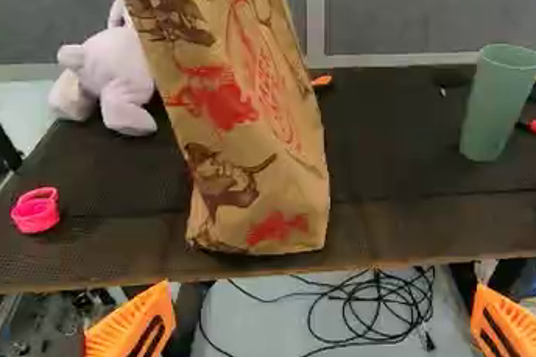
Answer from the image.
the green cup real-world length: 184 mm
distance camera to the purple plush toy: 634 mm
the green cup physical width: 78 mm
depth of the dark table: 570 mm
